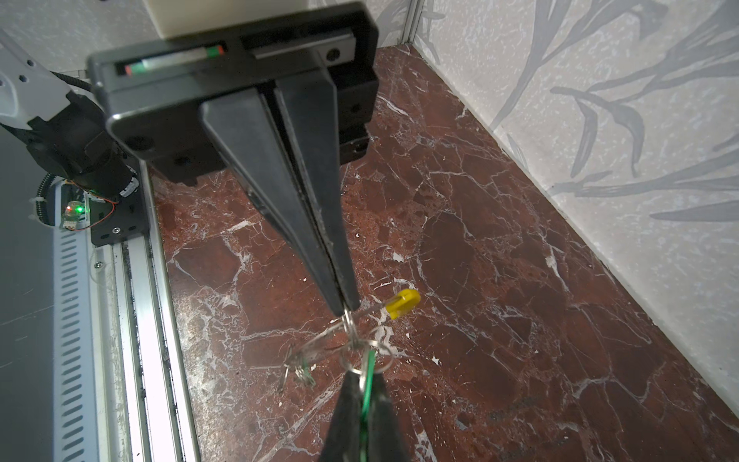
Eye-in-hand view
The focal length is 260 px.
What's the range from the camera to the spot at pixel (447, 98)? (in cm) Answer: 67.2 centimeters
Quick one: depth of the spot at pixel (364, 54)? (in cm) Answer: 11.3 centimeters
Is the spot at pixel (586, 186) farther from the camera than the spot at pixel (291, 236), or is it the other way around? Answer: the spot at pixel (586, 186)
Tell me the distance from the camera to the spot at pixel (331, 159). (in cm) Answer: 9.2 centimeters
how far away is the spot at pixel (586, 186) from the spot at pixel (364, 54)
(in cm) Answer: 60.9 centimeters
Please compare the spot at pixel (119, 186) and the spot at pixel (432, 94) and say which is nearer to the camera. Answer: the spot at pixel (119, 186)
Estimate the distance that separates the spot at pixel (119, 186) and the spot at pixel (447, 98). (in cm) Answer: 70.5 centimeters
